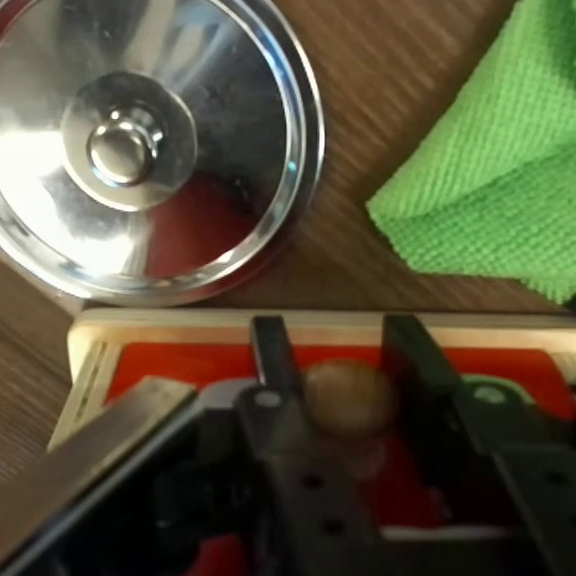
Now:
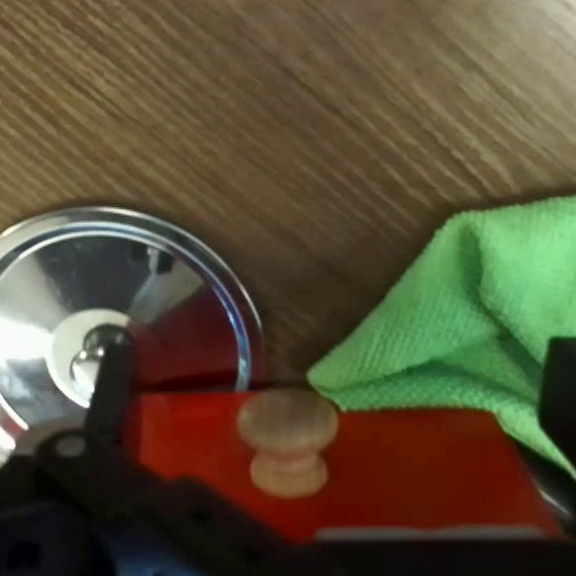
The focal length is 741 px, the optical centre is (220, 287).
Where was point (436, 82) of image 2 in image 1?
out of view
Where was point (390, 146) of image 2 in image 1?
out of view
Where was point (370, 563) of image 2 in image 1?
on the gripper
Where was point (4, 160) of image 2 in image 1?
out of view
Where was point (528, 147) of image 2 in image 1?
out of view
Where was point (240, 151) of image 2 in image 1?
out of view
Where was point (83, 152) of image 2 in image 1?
out of view
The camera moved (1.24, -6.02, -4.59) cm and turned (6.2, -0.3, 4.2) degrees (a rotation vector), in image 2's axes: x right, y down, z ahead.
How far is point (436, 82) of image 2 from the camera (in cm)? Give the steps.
Match in image 1: out of view, so can't triangulate
Estimated depth ≈ 19.4 cm
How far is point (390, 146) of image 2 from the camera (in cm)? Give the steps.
Match in image 1: out of view, so can't triangulate
Estimated depth ≈ 20.1 cm
